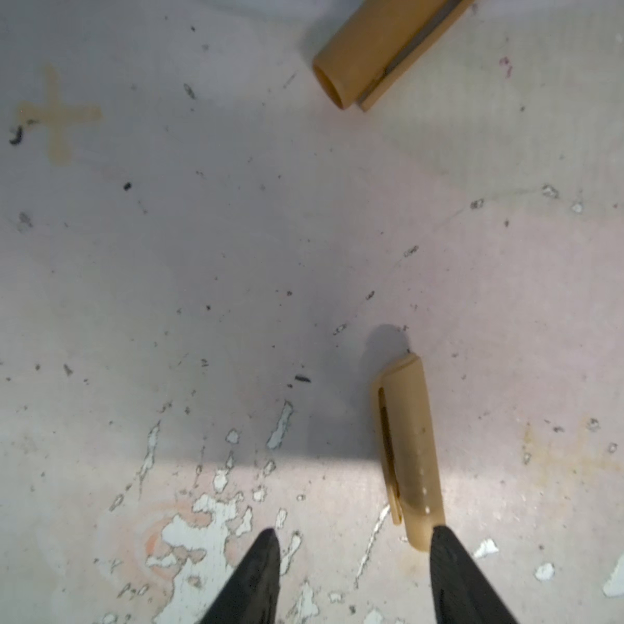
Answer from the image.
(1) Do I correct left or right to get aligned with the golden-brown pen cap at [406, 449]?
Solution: right
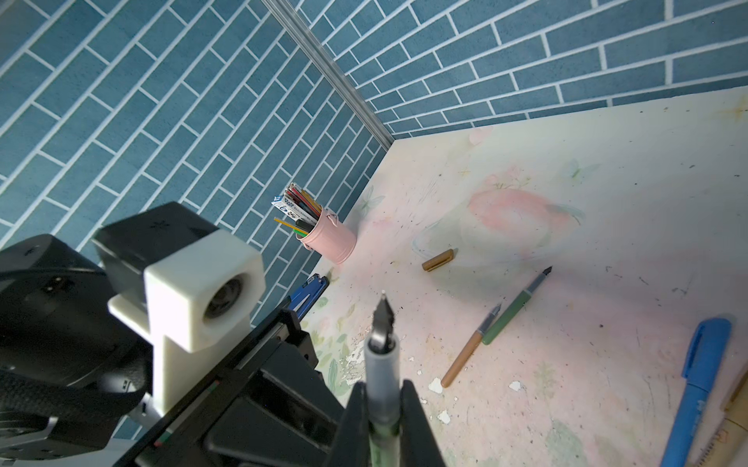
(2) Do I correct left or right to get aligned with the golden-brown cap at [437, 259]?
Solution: right
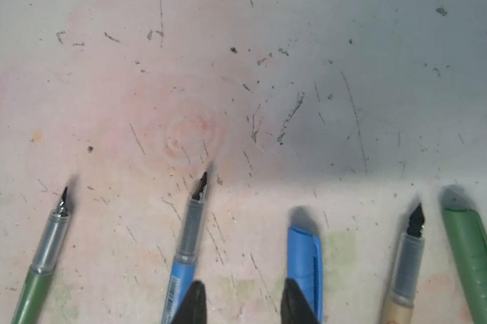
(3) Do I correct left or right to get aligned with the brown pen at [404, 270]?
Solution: right
